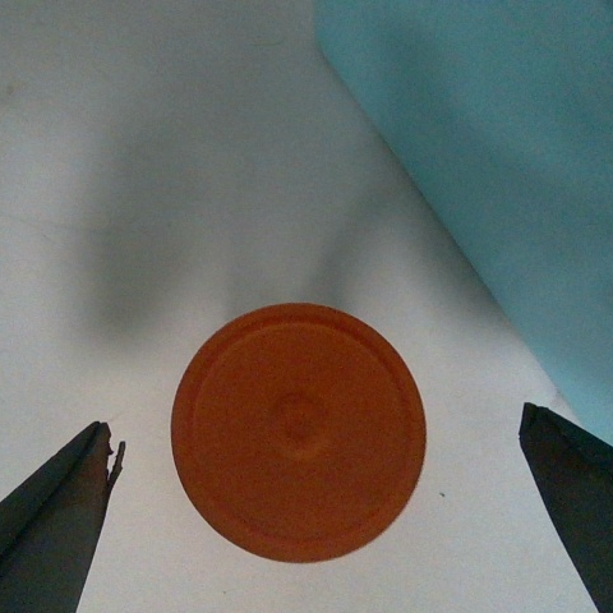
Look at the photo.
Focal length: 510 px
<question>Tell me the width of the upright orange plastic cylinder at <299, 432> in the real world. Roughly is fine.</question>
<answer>5 cm</answer>
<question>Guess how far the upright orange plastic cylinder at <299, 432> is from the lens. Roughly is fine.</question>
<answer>9 cm</answer>
